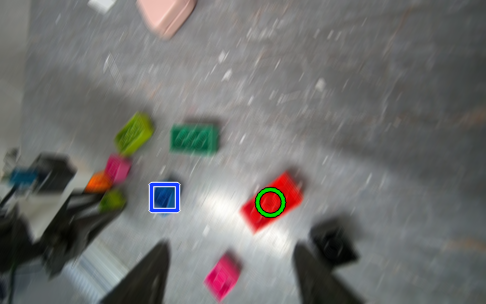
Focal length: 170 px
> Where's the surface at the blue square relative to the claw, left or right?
left
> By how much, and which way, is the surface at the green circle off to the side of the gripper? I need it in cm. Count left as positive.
-4.0
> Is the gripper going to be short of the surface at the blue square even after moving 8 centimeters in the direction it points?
yes
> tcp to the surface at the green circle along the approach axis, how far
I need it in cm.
8.7
